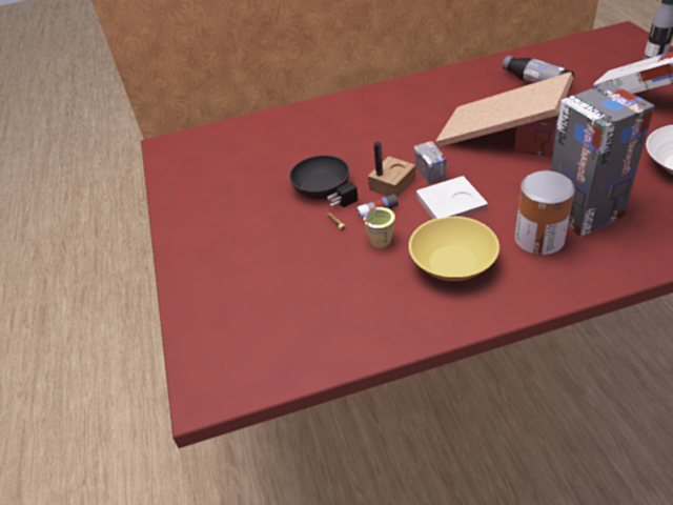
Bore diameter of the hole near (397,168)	1.0in
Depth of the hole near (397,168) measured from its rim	0.2in
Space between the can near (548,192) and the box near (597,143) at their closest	0.8in
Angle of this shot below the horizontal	43 deg
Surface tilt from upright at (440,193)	90 deg
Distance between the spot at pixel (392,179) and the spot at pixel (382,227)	5.8in
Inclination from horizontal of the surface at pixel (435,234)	52 deg
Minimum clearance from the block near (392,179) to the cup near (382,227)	3.4in
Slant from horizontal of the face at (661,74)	90 deg
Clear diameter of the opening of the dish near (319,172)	4.1in
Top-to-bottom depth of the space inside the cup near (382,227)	1.8in
